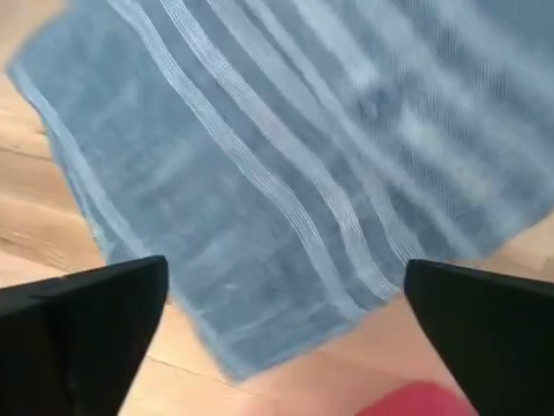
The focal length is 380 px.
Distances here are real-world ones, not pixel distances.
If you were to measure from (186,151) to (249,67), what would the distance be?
0.197 feet

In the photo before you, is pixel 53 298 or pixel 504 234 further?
pixel 504 234

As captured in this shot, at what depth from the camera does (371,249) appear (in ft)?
0.676

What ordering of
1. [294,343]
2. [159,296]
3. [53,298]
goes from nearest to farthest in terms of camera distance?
[53,298], [159,296], [294,343]

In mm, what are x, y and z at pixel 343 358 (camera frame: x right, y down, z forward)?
(39, 89, 222)

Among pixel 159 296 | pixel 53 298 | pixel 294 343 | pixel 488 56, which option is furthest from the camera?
pixel 294 343

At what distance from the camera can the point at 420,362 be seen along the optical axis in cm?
21.3

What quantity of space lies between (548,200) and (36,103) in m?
0.297

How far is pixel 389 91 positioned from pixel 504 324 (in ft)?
0.466

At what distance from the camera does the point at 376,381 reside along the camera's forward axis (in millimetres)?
220

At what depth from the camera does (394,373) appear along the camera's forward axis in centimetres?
21.7

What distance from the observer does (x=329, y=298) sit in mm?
215

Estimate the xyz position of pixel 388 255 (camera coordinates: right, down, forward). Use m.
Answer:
(0.059, 0.026, 0.205)

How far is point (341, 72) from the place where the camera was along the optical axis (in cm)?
19.2

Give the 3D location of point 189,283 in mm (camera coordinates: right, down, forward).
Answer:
(-55, 48, 233)

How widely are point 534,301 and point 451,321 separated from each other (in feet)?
0.080

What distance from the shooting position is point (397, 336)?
0.213m

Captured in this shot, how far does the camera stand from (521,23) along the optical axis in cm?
17.5

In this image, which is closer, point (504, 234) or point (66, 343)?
point (66, 343)

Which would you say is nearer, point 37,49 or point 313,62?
point 313,62

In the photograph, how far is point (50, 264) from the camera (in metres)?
0.255

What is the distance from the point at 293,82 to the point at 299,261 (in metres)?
0.098

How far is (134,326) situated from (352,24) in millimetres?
172
